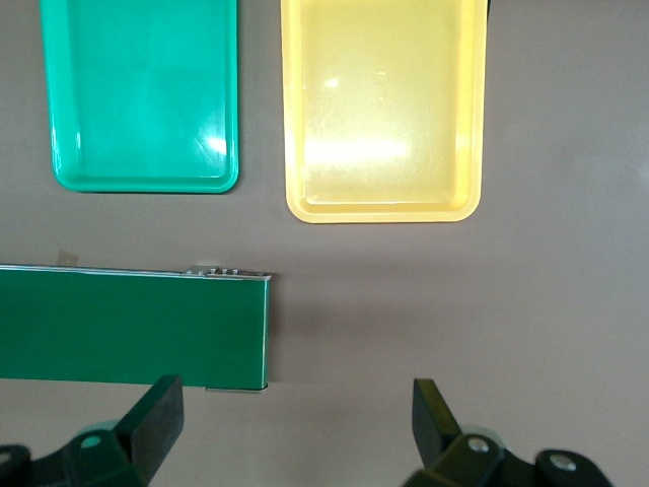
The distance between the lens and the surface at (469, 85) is 52.7 cm.
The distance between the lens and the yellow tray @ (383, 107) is 54.1 cm.
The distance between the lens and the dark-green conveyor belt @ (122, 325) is 51.0 cm.
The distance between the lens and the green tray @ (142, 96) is 53.9 cm.
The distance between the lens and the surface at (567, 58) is 53.3 cm.
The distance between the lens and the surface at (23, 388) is 59.1 cm.
